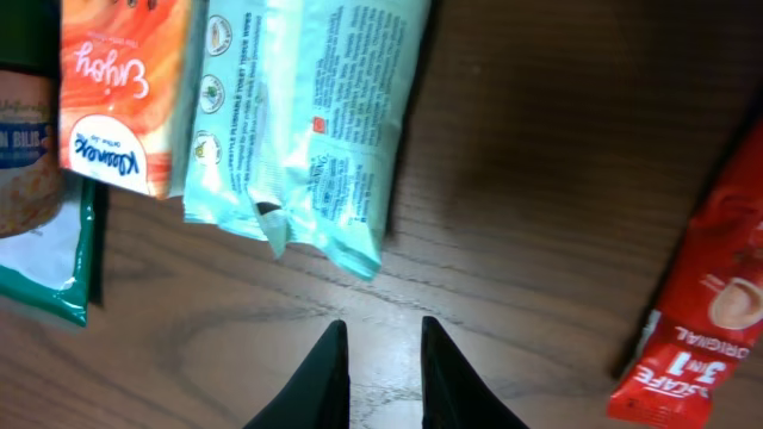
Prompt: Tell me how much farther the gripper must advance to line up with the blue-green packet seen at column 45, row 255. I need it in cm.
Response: 8.1 cm

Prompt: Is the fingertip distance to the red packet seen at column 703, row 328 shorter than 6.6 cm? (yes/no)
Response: no

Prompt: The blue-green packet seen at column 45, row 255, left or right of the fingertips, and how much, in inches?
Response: left: 6.1 in

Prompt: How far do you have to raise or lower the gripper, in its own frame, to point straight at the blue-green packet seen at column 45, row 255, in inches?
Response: down: 0.8 in

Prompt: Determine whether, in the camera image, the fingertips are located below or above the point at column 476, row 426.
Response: above

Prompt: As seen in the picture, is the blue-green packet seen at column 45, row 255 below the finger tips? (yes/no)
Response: no

